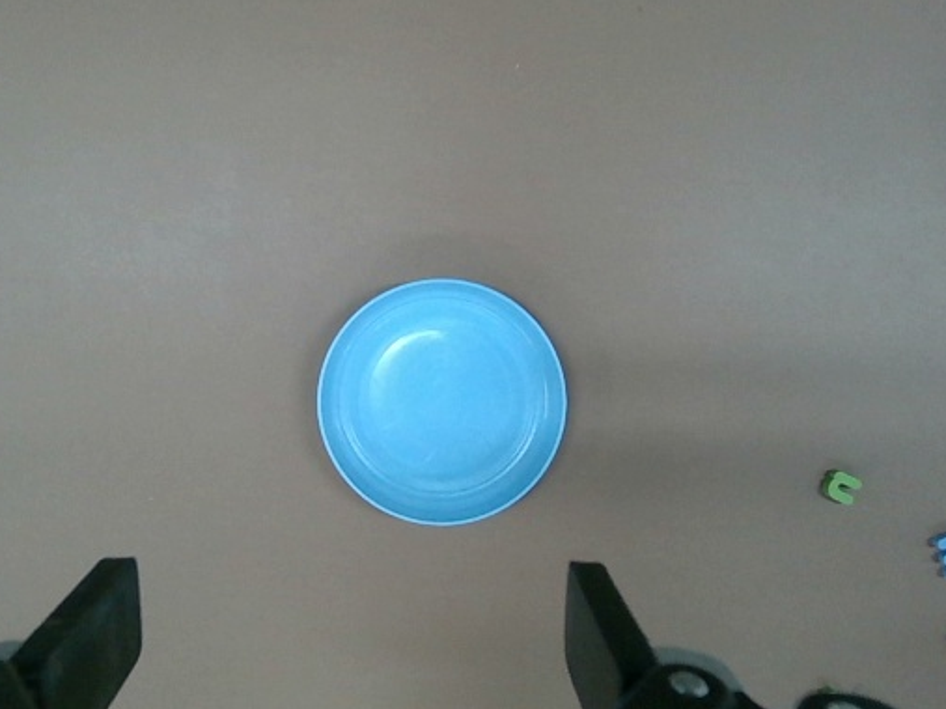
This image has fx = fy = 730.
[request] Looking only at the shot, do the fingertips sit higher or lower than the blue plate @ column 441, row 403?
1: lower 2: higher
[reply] 1
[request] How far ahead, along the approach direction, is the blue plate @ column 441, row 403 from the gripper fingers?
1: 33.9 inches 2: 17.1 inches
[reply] 2
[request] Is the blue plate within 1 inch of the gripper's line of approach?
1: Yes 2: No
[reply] 2
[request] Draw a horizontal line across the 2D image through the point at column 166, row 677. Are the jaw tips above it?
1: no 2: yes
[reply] 2
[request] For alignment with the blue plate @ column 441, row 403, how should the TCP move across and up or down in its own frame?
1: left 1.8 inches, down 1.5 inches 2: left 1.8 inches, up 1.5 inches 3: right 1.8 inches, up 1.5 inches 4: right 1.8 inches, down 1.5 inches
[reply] 4
